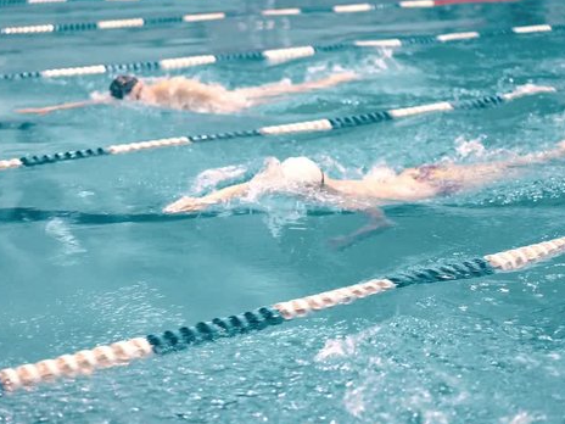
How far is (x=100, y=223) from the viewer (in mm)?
4397

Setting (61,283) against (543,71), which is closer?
(61,283)

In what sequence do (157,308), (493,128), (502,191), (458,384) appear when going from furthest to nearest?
(493,128), (502,191), (157,308), (458,384)

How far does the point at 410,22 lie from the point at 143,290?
571 cm

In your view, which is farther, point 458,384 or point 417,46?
point 417,46

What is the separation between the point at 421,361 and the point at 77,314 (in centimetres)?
124

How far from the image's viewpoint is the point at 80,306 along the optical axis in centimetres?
357

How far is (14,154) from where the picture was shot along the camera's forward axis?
17.6 ft

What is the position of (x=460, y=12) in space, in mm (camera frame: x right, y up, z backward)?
(1687, 1883, -9216)

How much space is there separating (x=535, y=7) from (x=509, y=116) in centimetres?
382

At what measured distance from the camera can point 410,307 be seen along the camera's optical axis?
3.46 meters

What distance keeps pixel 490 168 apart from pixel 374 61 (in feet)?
8.44

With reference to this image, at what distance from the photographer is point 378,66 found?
7.10 metres

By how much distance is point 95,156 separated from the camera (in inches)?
208

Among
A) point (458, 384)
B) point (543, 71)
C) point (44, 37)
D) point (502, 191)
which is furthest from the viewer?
point (44, 37)

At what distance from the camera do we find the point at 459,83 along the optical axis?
6719mm

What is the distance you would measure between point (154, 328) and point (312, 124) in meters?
2.67

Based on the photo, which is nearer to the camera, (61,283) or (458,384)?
(458,384)

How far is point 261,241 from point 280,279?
41 cm

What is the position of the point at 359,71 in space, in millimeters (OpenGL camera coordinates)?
(553, 1006, -6980)

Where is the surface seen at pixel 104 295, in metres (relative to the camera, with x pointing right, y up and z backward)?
(-0.67, -0.31, -3.66)

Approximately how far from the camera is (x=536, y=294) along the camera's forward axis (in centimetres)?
357

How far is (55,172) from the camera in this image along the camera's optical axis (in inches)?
199
